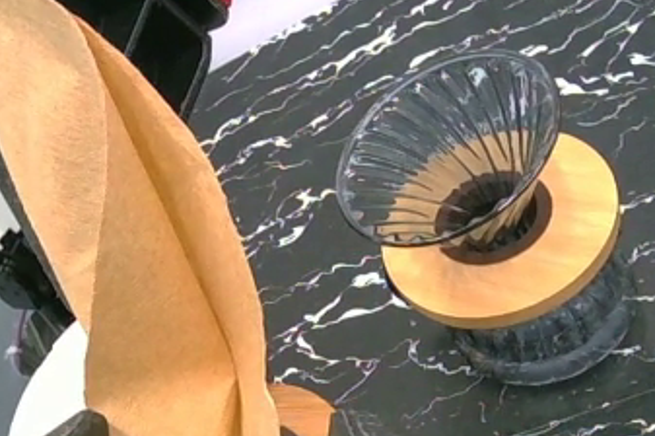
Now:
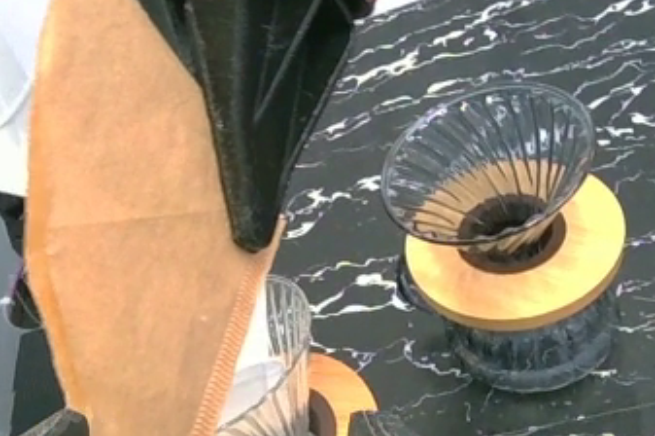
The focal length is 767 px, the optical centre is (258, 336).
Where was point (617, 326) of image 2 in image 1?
[633, 296]
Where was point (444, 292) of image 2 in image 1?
[427, 294]
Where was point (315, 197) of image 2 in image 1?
[304, 198]
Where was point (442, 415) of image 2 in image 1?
[455, 419]
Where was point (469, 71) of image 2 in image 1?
[451, 37]
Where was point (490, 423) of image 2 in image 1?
[507, 422]
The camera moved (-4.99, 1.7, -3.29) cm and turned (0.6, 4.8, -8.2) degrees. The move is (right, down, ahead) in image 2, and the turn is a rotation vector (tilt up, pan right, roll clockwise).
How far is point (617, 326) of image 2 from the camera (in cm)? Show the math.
Same point in image 1: (633, 296)
Lens distortion: small
Without the rotation = (633, 296) rotated by (-0.6, -4.8, 8.2) degrees = (558, 353)
Shift in x = 558 − 617 = -59 px
Pixels from centre = 558 − 258 = 300 px
Depth = (focal length × move right − pixels from centre × move ahead) / shift = (767 × (-4.99) − 300 × (-3.29)) / (-59) = (-3827.33 − (-987)) / (-59) = -2840.33 / (-59) = 48.1 cm
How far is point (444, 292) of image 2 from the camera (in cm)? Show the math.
Same point in image 1: (427, 294)
Lens distortion: small
Without the rotation = (427, 294) rotated by (-0.6, -4.8, 8.2) degrees = (364, 322)
Shift in x = 364 − 444 = -80 px
Pixels from centre = 364 − 258 = 106 px
Depth = (focal length × move right − pixels from centre × move ahead) / shift = (767 × (-4.99) − 106 × (-3.29)) / (-80) = (-3827.33 − (-348.74)) / (-80) = -3478.59 / (-80) = 43.5 cm
